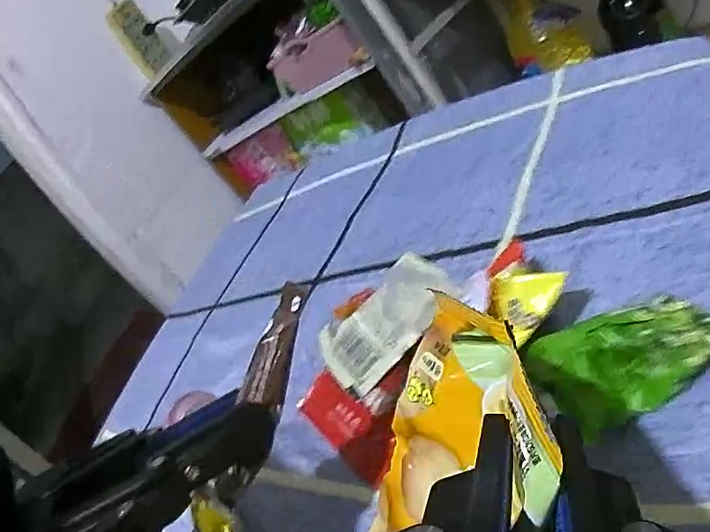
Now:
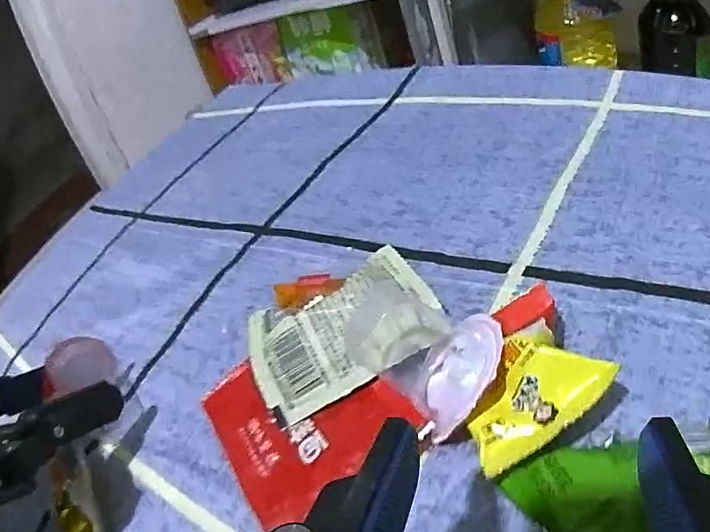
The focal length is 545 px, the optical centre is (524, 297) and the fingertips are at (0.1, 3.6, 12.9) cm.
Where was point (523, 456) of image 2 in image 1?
[518, 350]
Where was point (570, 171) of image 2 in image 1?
[533, 159]
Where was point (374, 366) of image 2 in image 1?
[413, 332]
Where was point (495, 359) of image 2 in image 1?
[488, 297]
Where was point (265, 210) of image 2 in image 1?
[315, 266]
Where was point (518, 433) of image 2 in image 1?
[515, 341]
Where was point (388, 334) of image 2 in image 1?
[417, 308]
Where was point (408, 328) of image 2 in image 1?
[431, 299]
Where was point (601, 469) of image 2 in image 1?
[568, 340]
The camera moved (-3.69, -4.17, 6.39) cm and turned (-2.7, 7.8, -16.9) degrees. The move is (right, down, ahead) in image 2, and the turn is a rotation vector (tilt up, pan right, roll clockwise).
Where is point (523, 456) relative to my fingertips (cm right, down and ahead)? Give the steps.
In image 1: (518, 350)
Lens distortion: small
With the camera's turn undone = (518, 350) rotated by (2.7, -7.8, 16.9) degrees = (433, 310)
Parallax in y = 310 - 456 = -146 px
Pixels from centre = 310 - 297 = 13 px
Depth = (focal length * move down - pixels from centre * move ahead) / parallax = (545 * (-4.17) - 13 * 6.39) / (-146) = (-2272.65 - 83.07) / (-146) = -2355.72 / (-146) = 16.1 cm
Right of the camera ≈ 0.0 cm
Down from the camera ≈ 4.9 cm
Offset = (right, down, depth) - fingertips = (0.0, 4.9, 16.1) - (0.1, 3.6, 12.9) = (-0.1, 1.3, 3.2) cm
If I closed now, would that point be between the fingertips? no
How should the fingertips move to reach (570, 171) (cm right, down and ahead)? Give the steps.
In image 1: (533, 159)
Lens distortion: small
With the camera's turn undone = (533, 159) rotated by (2.7, -7.8, 16.9) degrees = (504, 129)
Parallax in x = 504 - 570 = -66 px
Pixels from centre = 504 - 524 = -20 px
Depth = (focal length * move right - pixels from centre * move ahead) / parallax = (545 * (-3.69) - (-20) * 6.39) / (-66) = (-2011.05 - (-127.8)) / (-66) = -1883.25 / (-66) = 28.5 cm
Right of the camera = (x - centre x) * depth / focal length = (570 - 524) * 28.5 / 545 = 2.4 cm
Down from the camera = (y - centre y) * depth / focal length = (171 - 297) * 28.5 / 545 = -6.6 cm
Offset = (right, down, depth) - fingertips = (2.4, -6.6, 28.5) - (0.1, 3.6, 12.9) = (2.3, -10.2, 15.6) cm
If I closed now, would that point be between the fingertips? no
